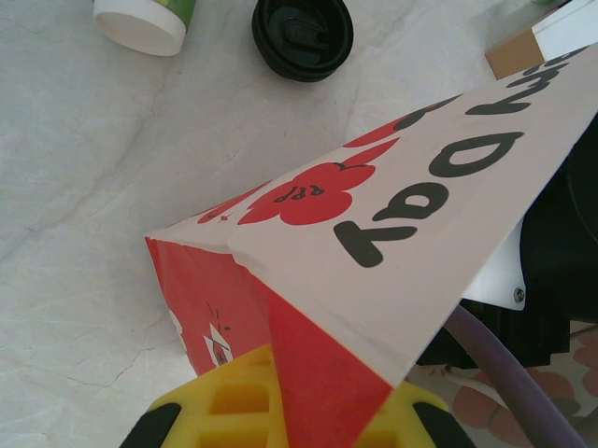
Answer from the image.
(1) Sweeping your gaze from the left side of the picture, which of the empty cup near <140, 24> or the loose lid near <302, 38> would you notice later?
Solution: The loose lid.
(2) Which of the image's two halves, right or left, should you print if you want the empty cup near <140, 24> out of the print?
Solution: Right.
